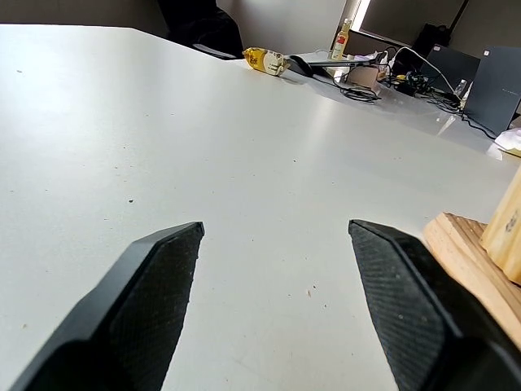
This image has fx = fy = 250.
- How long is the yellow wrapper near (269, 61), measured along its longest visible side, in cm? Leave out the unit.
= 10.6
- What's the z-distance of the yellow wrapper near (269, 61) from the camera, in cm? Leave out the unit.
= 56.2
